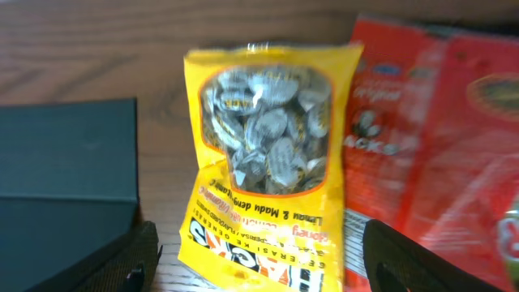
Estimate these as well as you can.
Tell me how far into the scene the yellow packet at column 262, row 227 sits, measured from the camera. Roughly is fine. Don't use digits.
fourteen centimetres
